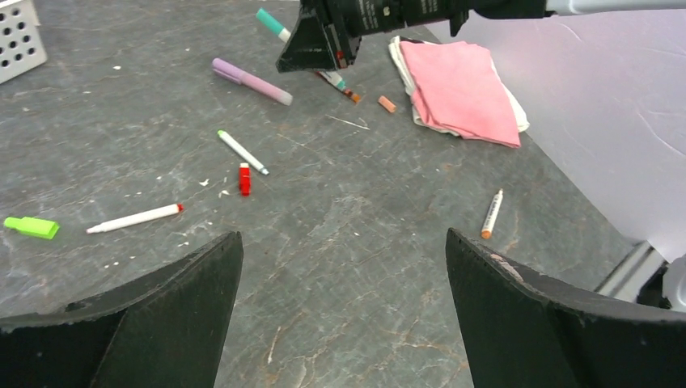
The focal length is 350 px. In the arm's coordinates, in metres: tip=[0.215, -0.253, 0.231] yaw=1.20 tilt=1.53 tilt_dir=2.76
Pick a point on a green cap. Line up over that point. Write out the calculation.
Green cap: pixel (39, 228)
Going straight down, the gripper lands at: (265, 355)
Offset right in the image ≈ -0.209 m
Offset up in the image ≈ 0.086 m
Image right, in the arm's axes = (cos(yaw), sin(yaw)) = (cos(1.20), sin(1.20)) = (0.362, 0.932)
Image up, in the arm's axes = (-sin(yaw), cos(yaw)) = (-0.932, 0.362)
Move = offset right × image right + offset up × image up = -0.209 × (0.362, 0.932) + 0.086 × (-0.932, 0.362) = (-0.156, -0.164) m
Target = tip + move = (0.215, -0.253) + (-0.156, -0.164) = (0.059, -0.417) m
Distance to move = √((-0.156)² + (-0.164)²) = 0.226 m
Lined up before moving (within 0.02 m)? 0.226 ≥ 0.02, so no
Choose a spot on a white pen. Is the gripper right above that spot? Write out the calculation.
White pen: pixel (225, 137)
Going straight down, the gripper lands at: (265, 355)
Offset right in the image ≈ -0.083 m
Offset up in the image ≈ 0.240 m
Image right, in the arm's axes = (cos(yaw), sin(yaw)) = (cos(1.20), sin(1.20)) = (0.362, 0.932)
Image up, in the arm's axes = (-sin(yaw), cos(yaw)) = (-0.932, 0.362)
Move = offset right × image right + offset up × image up = -0.083 × (0.362, 0.932) + 0.240 × (-0.932, 0.362) = (-0.254, 0.010) m
Target = tip + move = (0.215, -0.253) + (-0.254, 0.010) = (-0.039, -0.243) m
Distance to move = √((-0.254)² + 0.010²) = 0.254 m
Lined up (within 0.02 m)? 0.254 ≥ 0.02, so no
